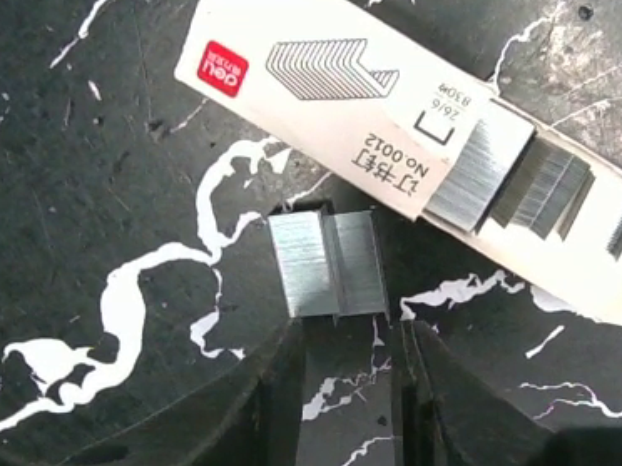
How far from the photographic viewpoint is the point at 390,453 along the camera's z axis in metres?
0.17

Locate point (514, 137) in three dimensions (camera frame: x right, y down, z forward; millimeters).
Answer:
(40, -19, 128)

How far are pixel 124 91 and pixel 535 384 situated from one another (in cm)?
11.6

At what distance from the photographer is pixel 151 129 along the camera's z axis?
0.500 feet

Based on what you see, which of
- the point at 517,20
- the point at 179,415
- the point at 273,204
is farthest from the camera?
the point at 273,204

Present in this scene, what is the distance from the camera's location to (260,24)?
0.393 ft

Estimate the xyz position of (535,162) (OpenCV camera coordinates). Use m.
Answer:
(0.045, -0.014, 0.128)

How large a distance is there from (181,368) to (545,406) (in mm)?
91

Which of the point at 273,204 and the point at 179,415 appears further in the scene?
the point at 273,204

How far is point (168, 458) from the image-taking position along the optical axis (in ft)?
0.24

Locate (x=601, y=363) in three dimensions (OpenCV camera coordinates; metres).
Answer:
(0.068, 0.031, 0.147)

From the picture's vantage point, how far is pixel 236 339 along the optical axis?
0.539 ft

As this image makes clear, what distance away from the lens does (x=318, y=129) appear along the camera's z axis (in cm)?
12.5

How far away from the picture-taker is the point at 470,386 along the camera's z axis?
9.8cm

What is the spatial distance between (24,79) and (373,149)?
8.3cm

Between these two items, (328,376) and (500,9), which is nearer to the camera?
(500,9)

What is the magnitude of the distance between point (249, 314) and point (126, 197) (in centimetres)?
4.0

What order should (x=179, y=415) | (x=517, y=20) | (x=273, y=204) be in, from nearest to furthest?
(x=179, y=415)
(x=517, y=20)
(x=273, y=204)

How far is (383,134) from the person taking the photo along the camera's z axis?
0.12 m

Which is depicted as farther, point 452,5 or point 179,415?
point 452,5

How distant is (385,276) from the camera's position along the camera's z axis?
15.1 cm

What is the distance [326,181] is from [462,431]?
7.9 cm

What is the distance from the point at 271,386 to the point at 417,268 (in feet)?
0.20
